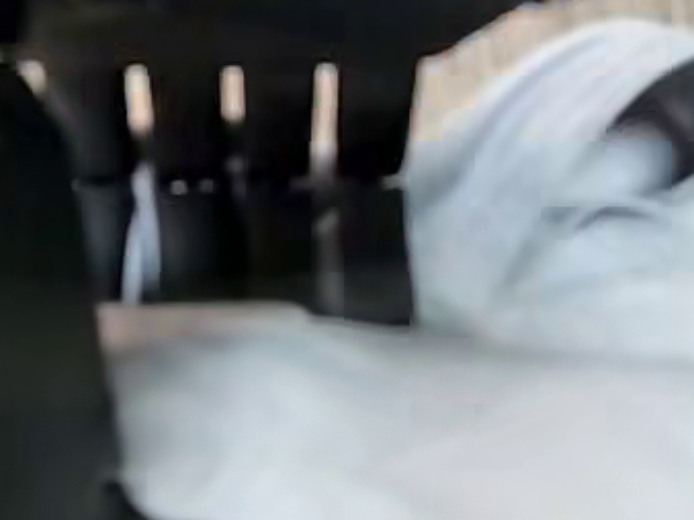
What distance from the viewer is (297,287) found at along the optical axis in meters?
0.108

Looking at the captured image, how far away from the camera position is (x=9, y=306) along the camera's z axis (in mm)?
59

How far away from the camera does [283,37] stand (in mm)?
71

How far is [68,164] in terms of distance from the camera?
0.064 m

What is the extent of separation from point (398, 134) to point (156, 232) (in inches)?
1.79

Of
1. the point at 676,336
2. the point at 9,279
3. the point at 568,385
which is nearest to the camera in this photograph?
the point at 9,279

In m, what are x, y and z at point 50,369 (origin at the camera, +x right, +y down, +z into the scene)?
(-0.033, 0.012, 0.067)

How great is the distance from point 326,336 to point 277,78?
4.1cm

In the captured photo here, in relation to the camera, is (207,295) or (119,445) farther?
(207,295)

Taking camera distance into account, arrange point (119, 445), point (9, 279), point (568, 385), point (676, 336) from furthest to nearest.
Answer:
point (676, 336), point (568, 385), point (119, 445), point (9, 279)

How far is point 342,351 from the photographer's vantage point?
99 mm

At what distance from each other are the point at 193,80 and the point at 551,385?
0.073 m

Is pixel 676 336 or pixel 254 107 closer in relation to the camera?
pixel 254 107

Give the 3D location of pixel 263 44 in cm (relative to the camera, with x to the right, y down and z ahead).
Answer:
(-1.0, -2.6, 7.3)

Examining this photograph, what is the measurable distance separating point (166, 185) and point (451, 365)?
0.186ft

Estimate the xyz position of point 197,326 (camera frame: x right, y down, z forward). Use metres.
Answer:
(-0.023, 0.010, 0.095)

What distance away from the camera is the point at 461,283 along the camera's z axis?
0.152 metres

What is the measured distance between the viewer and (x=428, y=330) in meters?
0.120

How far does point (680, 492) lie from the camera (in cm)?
10.5

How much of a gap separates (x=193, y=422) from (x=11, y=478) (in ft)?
0.088

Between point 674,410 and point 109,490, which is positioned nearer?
point 109,490

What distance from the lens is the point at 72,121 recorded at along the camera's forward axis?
3.67 inches

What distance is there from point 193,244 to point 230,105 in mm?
26
